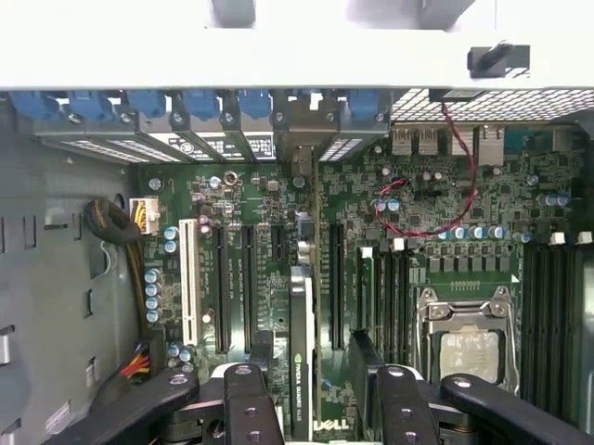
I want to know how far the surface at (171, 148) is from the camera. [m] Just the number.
0.194
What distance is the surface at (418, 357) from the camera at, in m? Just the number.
0.265
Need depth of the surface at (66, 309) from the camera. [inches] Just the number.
7.0
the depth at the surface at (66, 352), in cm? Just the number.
17.8
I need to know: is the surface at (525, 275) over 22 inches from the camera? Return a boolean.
False
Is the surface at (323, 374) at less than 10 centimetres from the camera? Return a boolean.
False
